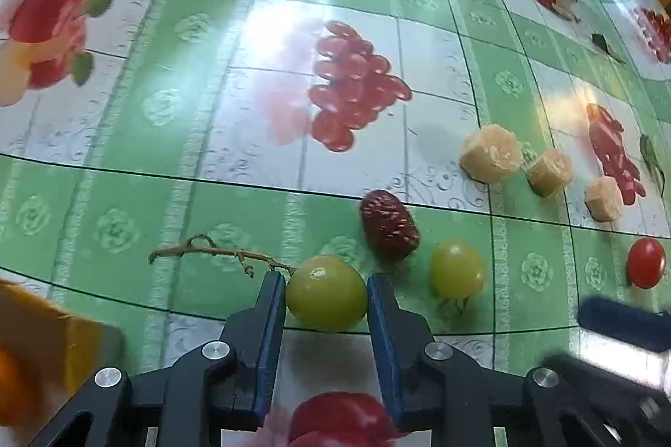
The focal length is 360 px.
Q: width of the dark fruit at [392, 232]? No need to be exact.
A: Around 2cm, I'd say.
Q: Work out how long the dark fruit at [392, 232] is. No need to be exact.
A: I'd say 3cm.
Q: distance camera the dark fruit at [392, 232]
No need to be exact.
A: About 14cm from the camera.
